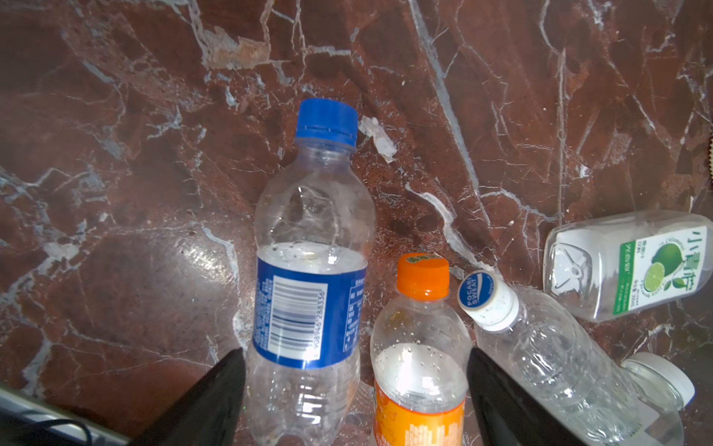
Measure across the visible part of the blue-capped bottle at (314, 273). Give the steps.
Real size: about 5.0 cm
Endpoints: (257, 270), (365, 276)
Size in the image = sqrt((365 - 257)^2 + (276 - 270)^2) = 108 px
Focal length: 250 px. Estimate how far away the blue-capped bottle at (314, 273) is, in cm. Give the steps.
Distance = focal length * real size / size in the image = 250 * 5.0 / 108 = 11.6 cm
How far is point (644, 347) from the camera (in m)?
0.272
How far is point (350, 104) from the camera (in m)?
0.155
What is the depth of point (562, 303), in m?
0.200
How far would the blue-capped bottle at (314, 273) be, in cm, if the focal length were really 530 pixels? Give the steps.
Distance = focal length * real size / size in the image = 530 * 5.0 / 108 = 24.5 cm
